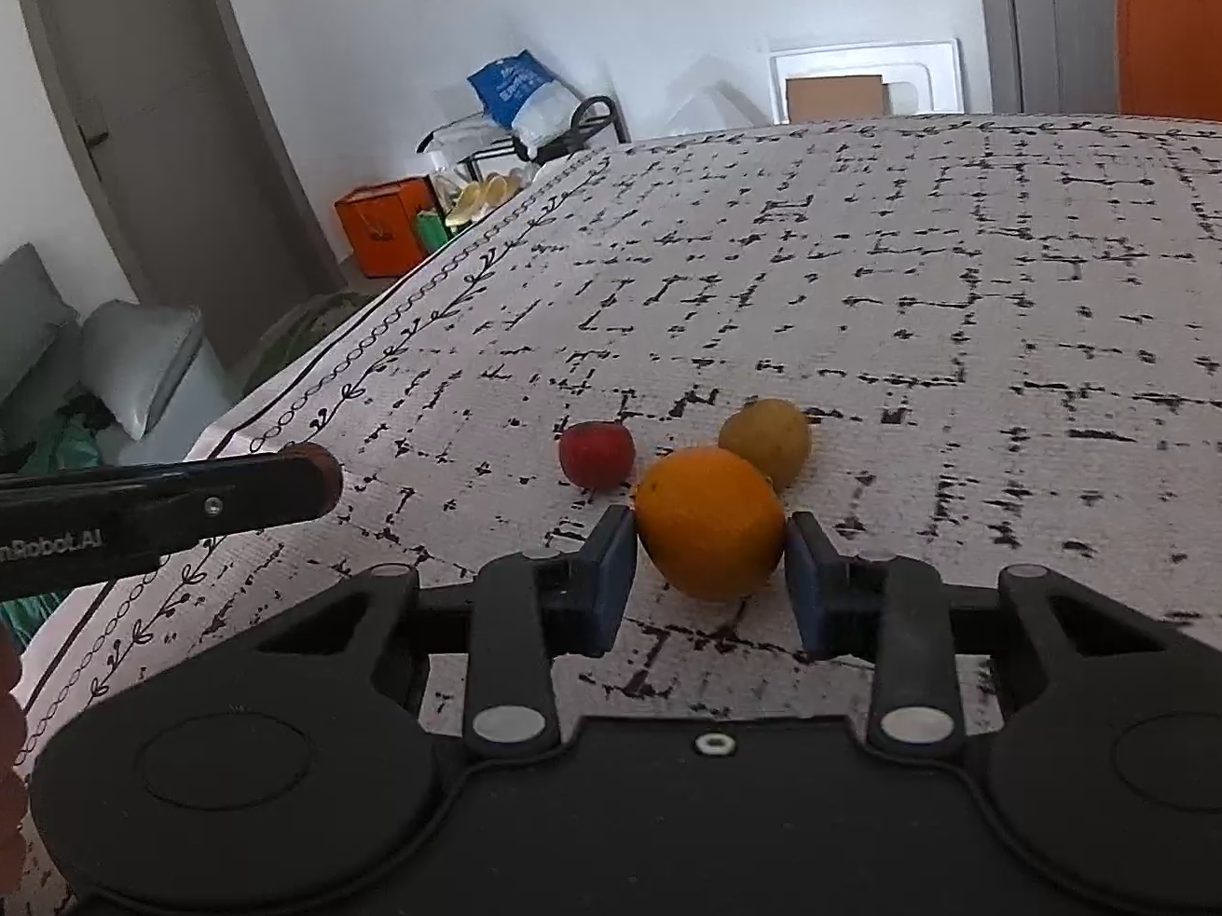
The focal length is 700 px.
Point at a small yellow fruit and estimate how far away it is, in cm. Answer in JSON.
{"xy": [770, 430], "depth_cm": 19.1}
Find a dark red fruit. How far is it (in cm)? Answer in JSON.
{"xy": [594, 451], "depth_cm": 20.8}
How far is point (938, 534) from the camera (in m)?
0.173
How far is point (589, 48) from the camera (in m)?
1.779
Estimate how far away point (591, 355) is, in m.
0.274
